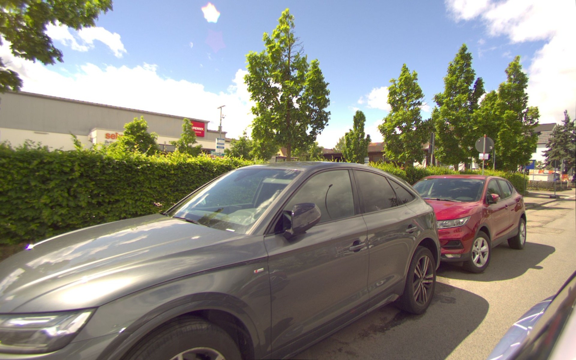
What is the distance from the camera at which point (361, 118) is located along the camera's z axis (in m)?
41.8

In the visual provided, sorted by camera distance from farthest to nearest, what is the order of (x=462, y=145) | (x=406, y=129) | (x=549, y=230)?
1. (x=462, y=145)
2. (x=406, y=129)
3. (x=549, y=230)

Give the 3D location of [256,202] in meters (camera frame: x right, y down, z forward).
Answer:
(-0.36, 0.33, 3.90)

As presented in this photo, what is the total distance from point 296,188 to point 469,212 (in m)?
3.75

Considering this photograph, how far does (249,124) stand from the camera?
8.41 meters

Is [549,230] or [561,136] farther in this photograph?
[561,136]

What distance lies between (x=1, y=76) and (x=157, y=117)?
3719 centimetres

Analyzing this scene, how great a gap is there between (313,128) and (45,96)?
3583cm

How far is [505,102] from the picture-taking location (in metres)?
22.9

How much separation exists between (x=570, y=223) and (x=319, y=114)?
9.31 m

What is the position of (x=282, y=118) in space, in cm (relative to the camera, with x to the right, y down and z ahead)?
(-5, -186, 994)

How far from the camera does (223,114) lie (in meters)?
25.5

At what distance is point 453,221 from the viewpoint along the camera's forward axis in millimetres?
4766

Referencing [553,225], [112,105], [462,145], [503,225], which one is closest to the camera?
[503,225]

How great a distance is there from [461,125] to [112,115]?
36.8 metres

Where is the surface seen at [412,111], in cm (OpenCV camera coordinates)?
(530, -260, 1235)

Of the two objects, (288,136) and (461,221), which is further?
(288,136)

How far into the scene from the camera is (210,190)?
3.05 metres

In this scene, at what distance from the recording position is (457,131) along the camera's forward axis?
16.2 metres

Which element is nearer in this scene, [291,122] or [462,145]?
[291,122]

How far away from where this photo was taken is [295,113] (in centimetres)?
814

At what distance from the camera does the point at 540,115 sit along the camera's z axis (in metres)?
22.3

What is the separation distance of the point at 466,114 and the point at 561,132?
50.0 m
